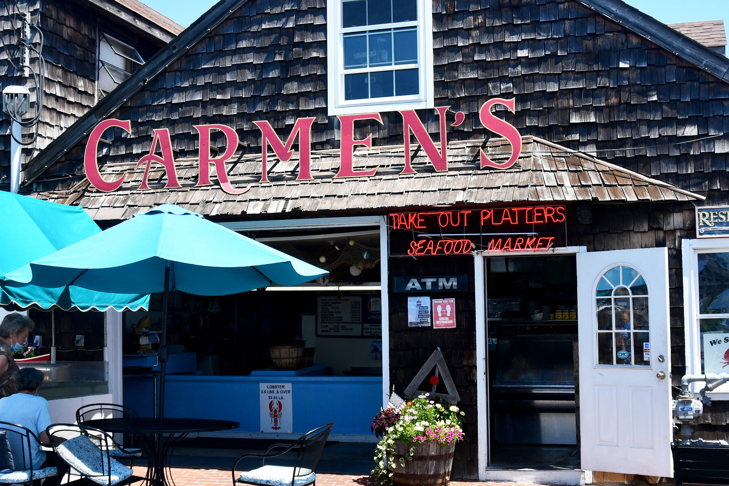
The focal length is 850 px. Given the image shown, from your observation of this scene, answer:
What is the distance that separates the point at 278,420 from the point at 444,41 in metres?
4.87

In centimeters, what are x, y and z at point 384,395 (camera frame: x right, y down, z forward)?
(20, 152, 846)

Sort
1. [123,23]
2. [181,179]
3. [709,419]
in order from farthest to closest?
1. [123,23]
2. [181,179]
3. [709,419]

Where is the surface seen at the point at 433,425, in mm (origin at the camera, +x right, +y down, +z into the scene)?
(628, 1663, 7752)

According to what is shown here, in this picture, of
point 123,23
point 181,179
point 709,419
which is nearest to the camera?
point 709,419

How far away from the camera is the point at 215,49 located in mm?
9757

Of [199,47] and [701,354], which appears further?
[199,47]

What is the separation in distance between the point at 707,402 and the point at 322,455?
4.25 m

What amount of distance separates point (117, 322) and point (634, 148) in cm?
599

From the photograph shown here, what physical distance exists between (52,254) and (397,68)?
4.28 meters

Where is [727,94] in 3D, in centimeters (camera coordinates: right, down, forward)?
(343, -140, 816)

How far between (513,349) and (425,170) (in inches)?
117

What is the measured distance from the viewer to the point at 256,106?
31.3ft

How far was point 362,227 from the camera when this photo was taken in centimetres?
908

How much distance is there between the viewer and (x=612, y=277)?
8.00m

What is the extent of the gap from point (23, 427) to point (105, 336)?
3746mm

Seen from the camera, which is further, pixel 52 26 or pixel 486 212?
pixel 52 26

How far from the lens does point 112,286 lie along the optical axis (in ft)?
24.1

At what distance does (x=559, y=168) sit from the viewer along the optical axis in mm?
8230

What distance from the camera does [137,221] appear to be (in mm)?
6658

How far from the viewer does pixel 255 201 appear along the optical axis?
8.73m

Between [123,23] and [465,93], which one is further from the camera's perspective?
[123,23]

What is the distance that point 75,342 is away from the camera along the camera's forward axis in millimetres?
9892
